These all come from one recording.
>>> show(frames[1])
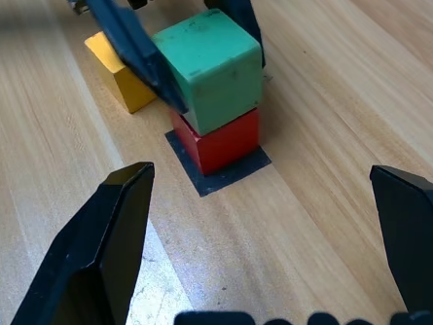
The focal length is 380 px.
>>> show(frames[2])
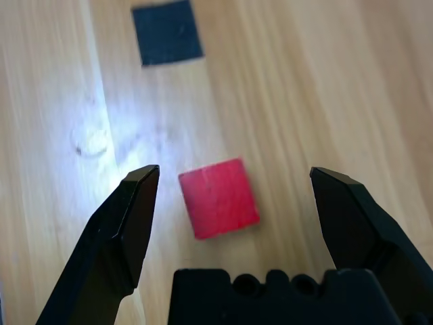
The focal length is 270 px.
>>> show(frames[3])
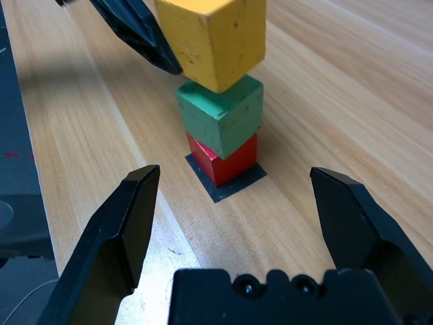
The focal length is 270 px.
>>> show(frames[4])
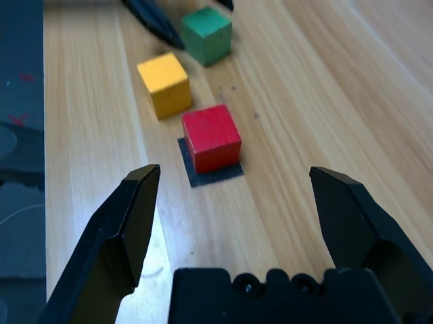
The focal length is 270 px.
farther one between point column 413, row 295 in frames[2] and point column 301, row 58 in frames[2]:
point column 301, row 58 in frames[2]
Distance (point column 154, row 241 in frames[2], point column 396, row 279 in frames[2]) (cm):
14
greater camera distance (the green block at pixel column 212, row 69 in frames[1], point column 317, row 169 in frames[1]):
point column 317, row 169 in frames[1]
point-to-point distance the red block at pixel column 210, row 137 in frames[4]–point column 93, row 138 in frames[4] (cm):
12
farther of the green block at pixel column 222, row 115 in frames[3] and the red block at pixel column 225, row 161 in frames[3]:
red block
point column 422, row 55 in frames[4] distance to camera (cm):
32
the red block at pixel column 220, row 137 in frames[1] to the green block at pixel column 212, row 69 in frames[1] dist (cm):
5
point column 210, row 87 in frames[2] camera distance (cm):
21
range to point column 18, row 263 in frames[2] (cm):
18
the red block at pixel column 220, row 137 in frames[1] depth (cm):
21
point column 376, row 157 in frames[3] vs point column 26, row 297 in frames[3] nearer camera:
point column 376, row 157 in frames[3]
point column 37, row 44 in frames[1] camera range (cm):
31
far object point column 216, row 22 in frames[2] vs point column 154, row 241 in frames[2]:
point column 216, row 22 in frames[2]
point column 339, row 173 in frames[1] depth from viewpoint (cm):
23
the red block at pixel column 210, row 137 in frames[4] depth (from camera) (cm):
22
